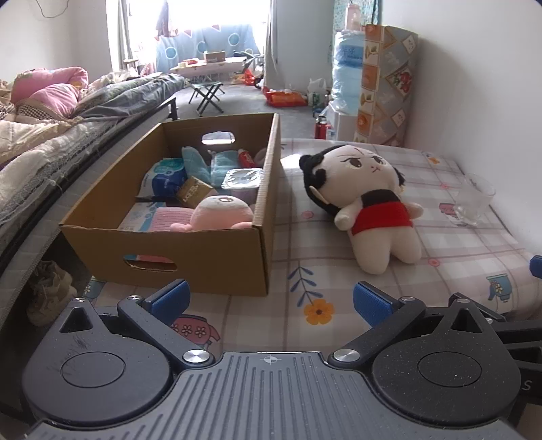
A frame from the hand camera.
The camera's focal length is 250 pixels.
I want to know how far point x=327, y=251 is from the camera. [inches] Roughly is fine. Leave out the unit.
13
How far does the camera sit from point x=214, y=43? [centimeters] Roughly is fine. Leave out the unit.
301
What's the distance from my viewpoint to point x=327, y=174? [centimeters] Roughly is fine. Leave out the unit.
34
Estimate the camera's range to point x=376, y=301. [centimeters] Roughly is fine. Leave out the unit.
11
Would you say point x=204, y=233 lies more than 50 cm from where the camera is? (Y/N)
N.
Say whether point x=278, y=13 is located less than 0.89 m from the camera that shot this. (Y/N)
N.
